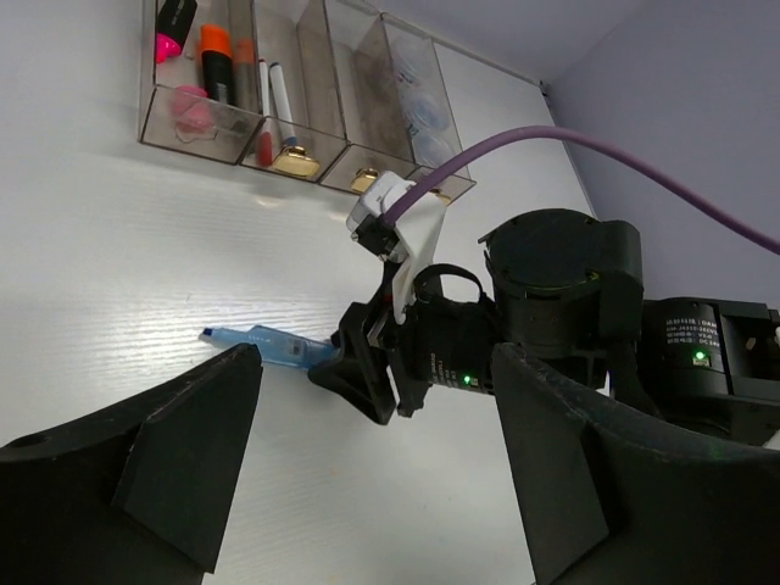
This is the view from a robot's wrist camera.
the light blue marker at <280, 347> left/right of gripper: left
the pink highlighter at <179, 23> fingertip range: 42cm
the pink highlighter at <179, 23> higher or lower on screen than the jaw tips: higher
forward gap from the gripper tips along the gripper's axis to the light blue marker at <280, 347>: 12cm
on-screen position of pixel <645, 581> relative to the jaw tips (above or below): below
